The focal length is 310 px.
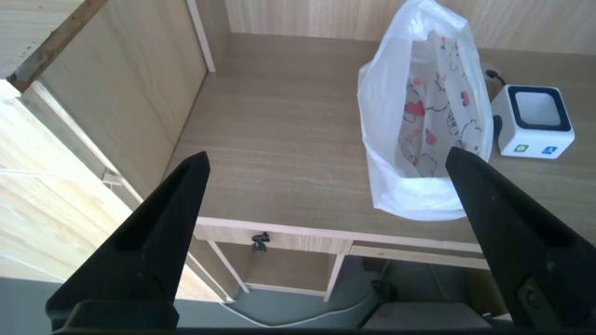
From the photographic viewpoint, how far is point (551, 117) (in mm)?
483

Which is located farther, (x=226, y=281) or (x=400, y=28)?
(x=226, y=281)

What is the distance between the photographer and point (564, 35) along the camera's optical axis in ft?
2.045

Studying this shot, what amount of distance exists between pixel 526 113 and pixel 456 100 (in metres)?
0.120

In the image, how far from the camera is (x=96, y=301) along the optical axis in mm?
66

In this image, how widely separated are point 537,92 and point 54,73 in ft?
2.136

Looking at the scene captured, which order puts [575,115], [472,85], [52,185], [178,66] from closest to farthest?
1. [52,185]
2. [472,85]
3. [178,66]
4. [575,115]

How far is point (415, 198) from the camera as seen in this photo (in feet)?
1.270

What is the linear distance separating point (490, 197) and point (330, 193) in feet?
1.231

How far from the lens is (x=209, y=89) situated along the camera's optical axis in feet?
1.963

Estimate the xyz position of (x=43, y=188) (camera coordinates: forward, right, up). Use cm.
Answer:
(39.5, -31.9, -1.7)

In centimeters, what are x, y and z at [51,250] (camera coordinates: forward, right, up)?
(64.6, -50.3, -15.7)

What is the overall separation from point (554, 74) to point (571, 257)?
2.465 ft

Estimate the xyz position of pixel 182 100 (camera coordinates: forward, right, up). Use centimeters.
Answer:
(53.1, -19.3, 12.7)

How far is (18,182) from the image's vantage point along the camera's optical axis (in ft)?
1.276

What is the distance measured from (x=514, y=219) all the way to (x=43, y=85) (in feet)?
1.129

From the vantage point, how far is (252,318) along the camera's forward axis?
1.002 metres

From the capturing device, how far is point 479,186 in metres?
0.103

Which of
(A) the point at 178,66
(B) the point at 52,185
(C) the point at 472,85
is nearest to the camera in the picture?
(B) the point at 52,185

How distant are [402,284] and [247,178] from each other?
0.801 metres

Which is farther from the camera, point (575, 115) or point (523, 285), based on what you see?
point (575, 115)

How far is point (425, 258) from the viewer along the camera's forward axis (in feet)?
1.777

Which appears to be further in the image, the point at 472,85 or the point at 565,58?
the point at 565,58
